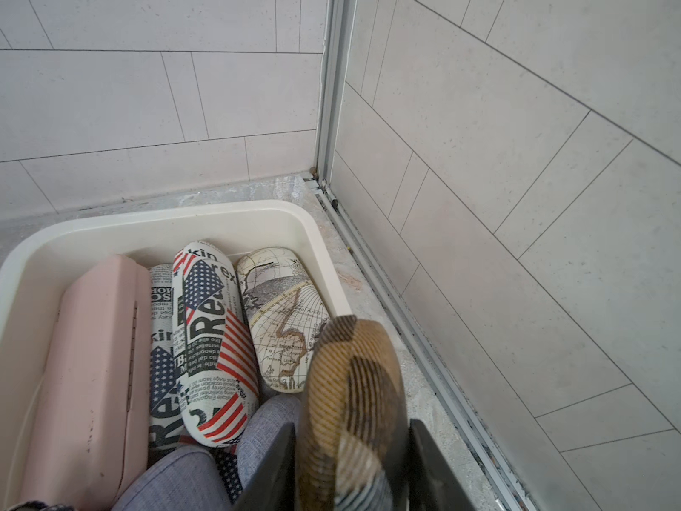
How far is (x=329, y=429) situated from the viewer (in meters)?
0.07

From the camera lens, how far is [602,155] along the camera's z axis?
200 millimetres

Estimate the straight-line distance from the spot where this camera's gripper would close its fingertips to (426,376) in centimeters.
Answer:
36.1

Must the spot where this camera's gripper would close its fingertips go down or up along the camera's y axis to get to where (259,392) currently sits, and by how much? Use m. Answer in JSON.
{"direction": "down", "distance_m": 0.048}

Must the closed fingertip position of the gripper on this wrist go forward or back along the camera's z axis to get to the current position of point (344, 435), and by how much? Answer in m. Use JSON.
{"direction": "back", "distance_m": 0.028}

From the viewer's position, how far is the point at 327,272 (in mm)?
246

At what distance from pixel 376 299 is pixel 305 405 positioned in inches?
15.34

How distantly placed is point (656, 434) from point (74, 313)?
0.45m

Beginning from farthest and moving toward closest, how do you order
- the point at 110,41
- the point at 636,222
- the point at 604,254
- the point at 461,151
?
the point at 110,41
the point at 461,151
the point at 604,254
the point at 636,222

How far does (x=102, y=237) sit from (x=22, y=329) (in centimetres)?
8.1

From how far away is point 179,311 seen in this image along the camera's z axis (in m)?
0.22

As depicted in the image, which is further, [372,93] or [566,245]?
[372,93]

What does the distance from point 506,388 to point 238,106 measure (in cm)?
57.0

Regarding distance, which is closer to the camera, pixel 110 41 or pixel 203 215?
pixel 203 215

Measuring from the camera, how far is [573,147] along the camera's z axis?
21.4 cm

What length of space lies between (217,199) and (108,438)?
1.416 feet

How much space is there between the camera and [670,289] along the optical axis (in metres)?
0.18

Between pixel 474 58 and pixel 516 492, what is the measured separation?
1.573ft

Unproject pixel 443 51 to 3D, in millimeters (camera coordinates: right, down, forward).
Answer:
(101, -185, 288)

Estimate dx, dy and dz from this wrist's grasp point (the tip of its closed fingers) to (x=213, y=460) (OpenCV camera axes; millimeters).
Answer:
(-87, 71, 93)

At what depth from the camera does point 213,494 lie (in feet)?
0.57

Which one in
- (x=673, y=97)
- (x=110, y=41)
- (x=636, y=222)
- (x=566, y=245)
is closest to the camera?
(x=673, y=97)

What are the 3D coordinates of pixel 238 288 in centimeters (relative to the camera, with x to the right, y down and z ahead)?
(-9.4, 2.9, 26.4)

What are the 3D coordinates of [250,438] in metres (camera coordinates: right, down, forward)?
(-0.058, 0.111, 0.181)

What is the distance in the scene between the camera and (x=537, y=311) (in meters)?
0.29

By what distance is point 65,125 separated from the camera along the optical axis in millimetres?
410

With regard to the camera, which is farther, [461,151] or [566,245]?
[461,151]
